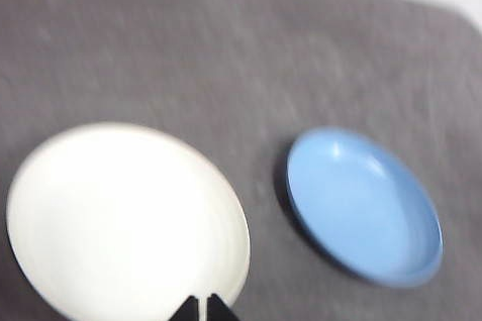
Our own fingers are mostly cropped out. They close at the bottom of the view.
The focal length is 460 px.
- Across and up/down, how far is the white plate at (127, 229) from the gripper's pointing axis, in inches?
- left 2.6 in, then down 3.6 in
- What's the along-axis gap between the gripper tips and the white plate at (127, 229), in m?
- 0.255 m
